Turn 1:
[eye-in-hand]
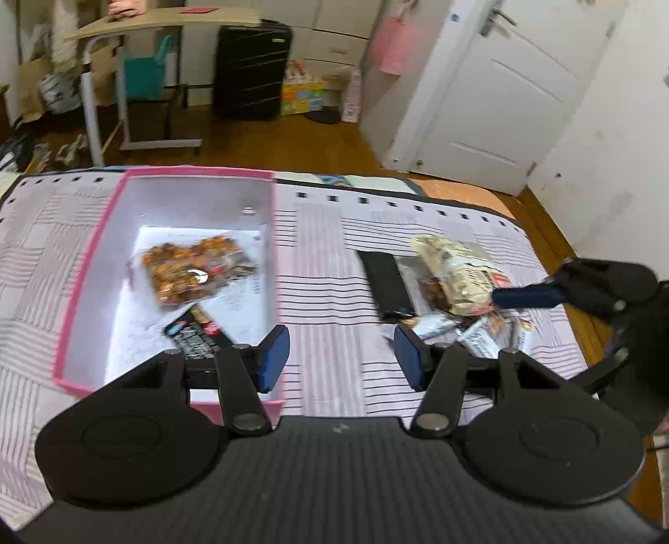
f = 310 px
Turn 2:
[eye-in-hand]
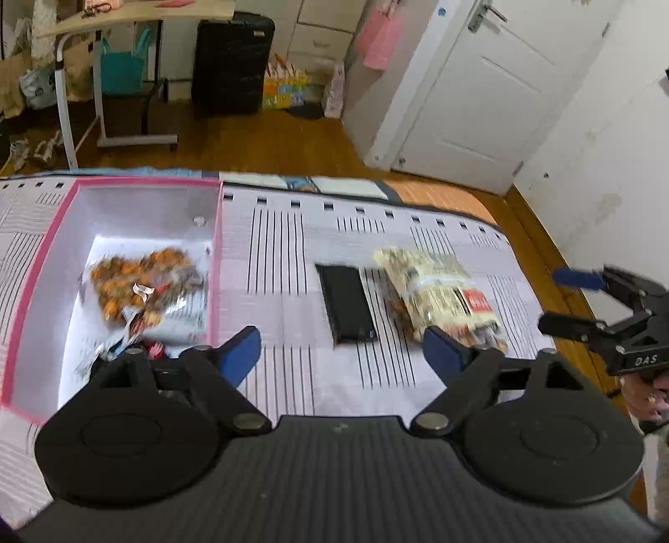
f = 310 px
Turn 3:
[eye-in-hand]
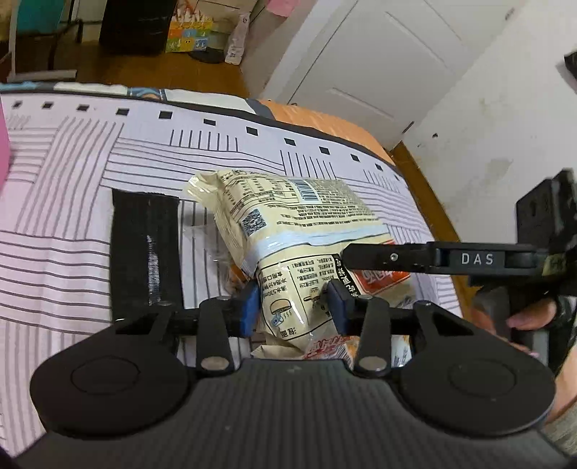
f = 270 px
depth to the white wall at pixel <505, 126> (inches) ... 38.3
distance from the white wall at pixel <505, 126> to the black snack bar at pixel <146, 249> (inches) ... 59.4
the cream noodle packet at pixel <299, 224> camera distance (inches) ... 5.7
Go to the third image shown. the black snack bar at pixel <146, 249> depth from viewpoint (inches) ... 6.7
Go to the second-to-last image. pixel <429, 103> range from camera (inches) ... 46.0
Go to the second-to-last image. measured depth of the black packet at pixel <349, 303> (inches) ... 15.0
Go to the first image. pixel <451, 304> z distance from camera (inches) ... 14.6
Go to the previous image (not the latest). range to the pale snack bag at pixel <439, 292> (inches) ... 14.0
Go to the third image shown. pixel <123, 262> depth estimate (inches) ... 6.1
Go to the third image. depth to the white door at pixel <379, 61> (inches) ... 41.1
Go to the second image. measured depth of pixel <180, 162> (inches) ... 41.9
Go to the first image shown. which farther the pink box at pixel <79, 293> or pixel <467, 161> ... pixel <467, 161>
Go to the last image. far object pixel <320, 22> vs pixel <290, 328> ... pixel <320, 22>
